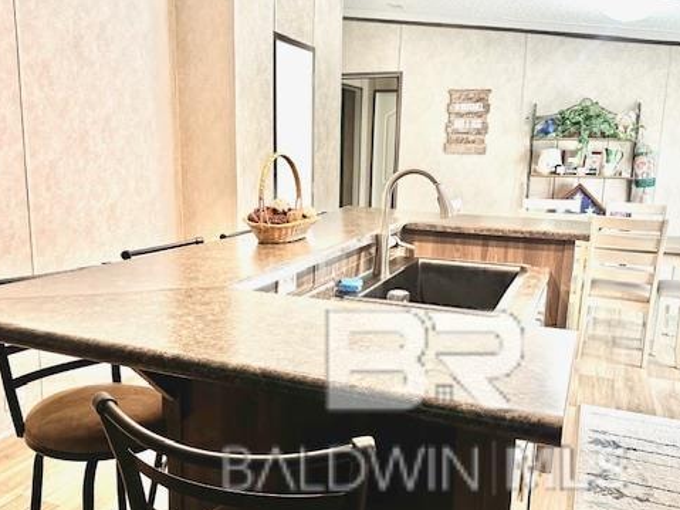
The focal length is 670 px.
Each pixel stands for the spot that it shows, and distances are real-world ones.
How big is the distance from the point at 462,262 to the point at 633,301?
1895mm

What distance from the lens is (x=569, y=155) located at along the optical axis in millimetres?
6106

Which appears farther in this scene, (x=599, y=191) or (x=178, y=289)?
(x=599, y=191)

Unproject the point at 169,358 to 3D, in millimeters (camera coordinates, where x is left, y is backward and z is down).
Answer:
(297, -1157, 181)

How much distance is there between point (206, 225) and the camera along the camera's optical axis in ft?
13.4

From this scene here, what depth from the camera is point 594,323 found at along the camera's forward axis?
555 centimetres

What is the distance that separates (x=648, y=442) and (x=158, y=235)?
9.26 ft

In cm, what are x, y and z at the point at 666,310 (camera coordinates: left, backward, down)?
(-250, -516, 43)

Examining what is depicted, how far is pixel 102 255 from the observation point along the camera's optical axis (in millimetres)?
3399

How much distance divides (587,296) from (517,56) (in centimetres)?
270

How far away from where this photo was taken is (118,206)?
349cm

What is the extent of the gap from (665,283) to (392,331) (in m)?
3.93

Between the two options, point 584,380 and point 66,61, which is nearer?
point 66,61

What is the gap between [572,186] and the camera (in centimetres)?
613

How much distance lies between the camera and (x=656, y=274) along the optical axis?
4251 mm

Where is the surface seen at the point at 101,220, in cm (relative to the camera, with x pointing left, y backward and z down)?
(121, -337, -17)

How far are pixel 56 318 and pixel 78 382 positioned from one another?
7.35 feet

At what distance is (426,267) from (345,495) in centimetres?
221

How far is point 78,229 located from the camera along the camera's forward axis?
323 centimetres

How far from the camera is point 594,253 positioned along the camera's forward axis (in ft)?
14.4

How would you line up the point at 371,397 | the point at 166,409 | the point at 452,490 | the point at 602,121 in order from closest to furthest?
the point at 371,397, the point at 452,490, the point at 166,409, the point at 602,121

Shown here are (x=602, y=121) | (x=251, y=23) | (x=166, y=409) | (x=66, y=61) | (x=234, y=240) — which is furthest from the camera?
(x=602, y=121)
